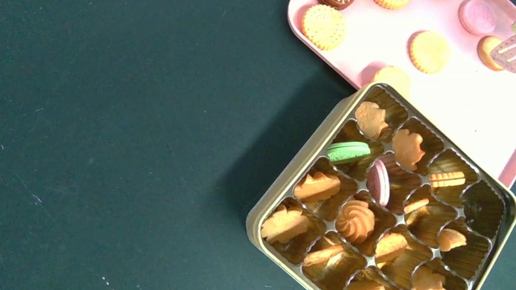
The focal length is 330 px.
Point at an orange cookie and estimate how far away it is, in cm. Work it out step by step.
Pixel: (429, 50)
Edge pixels: (414, 36), (444, 66)
Size in the image = √((444 - 414)² + (66 - 36)²) = 42 px
Physical size ≈ 4.6 cm
Distance from the camera = focal length × physical size / size in the image = 330 × 4.6 / 42 = 36.1 cm
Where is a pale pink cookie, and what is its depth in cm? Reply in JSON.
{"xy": [476, 16], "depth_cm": 37.1}
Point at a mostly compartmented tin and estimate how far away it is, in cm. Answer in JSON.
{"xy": [402, 249], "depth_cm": 28.5}
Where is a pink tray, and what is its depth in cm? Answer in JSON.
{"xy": [490, 107], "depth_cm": 36.2}
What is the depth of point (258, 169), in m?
0.31
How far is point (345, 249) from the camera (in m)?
0.27
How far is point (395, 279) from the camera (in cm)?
27.1
